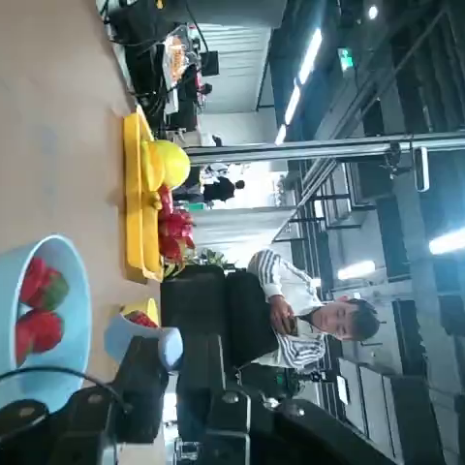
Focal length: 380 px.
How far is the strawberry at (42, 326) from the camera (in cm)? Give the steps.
Actual span ≈ 3.0 cm
Edges: (34, 309), (53, 347)
Span in pixels = √((53 − 34)² + (347 − 309)²) = 42 px
Distance = focal length × actual span ÷ span in pixels = 380 × 3.0 ÷ 42 = 27.1 cm
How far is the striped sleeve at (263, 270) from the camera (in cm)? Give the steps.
Actual span ≈ 19.6 cm
Edges: (263, 250), (264, 293)
Span in pixels = √((264 − 263)² + (293 − 250)²) = 43 px
Distance = focal length × actual span ÷ span in pixels = 380 × 19.6 ÷ 43 = 173.2 cm
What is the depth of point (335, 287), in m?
6.793
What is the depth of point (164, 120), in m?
1.018
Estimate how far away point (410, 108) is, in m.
4.061
